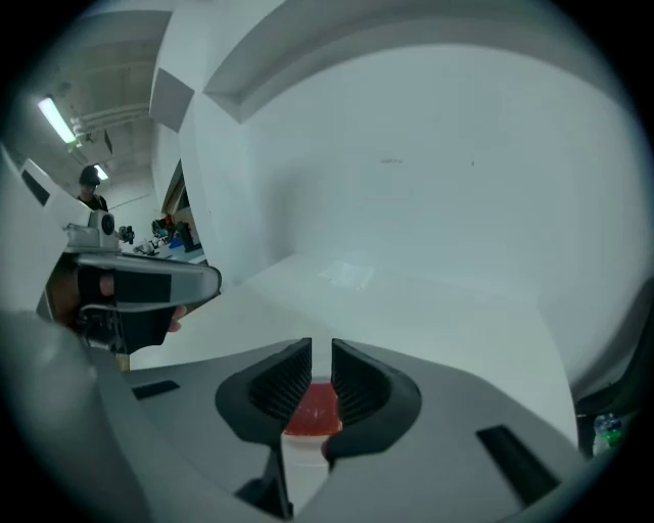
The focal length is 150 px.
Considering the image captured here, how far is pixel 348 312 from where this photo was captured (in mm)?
302

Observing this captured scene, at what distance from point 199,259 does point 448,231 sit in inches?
47.15

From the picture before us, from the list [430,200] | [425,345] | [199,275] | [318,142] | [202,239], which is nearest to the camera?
[199,275]

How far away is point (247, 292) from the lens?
38.5cm

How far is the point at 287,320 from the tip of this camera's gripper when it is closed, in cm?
21.4

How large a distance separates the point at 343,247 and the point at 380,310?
0.22 metres

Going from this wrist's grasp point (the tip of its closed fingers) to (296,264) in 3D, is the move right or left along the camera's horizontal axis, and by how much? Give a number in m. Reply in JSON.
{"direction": "left", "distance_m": 0.090}

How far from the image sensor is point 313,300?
0.34 m

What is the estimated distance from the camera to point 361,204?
37.4 cm

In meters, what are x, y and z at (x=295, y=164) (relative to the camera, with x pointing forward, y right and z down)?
(0.428, -0.093, -0.299)

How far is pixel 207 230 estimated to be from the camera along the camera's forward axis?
1.936ft

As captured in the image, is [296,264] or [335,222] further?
[296,264]

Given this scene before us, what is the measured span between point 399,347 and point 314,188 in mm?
441

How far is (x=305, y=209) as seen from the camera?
48.2 cm

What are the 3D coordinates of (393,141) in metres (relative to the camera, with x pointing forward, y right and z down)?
(0.267, 0.147, -0.259)

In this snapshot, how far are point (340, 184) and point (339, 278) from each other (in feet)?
0.82

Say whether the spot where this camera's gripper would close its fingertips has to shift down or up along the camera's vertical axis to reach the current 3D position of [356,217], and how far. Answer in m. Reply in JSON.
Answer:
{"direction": "up", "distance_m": 0.171}

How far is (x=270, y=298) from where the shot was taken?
361 mm

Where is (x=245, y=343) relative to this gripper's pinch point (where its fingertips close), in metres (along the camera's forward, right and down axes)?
(0.139, -0.141, 0.099)

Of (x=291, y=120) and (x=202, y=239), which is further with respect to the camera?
(x=202, y=239)

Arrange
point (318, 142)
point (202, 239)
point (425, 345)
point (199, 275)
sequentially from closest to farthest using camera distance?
point (199, 275) → point (425, 345) → point (318, 142) → point (202, 239)

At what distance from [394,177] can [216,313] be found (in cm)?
52.1

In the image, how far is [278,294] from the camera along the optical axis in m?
0.37

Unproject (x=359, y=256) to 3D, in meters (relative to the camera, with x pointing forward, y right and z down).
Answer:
(0.440, 0.096, -0.013)

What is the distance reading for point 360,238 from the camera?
0.41m

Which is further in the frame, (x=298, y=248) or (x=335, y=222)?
(x=298, y=248)

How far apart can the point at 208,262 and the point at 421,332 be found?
1.02 metres
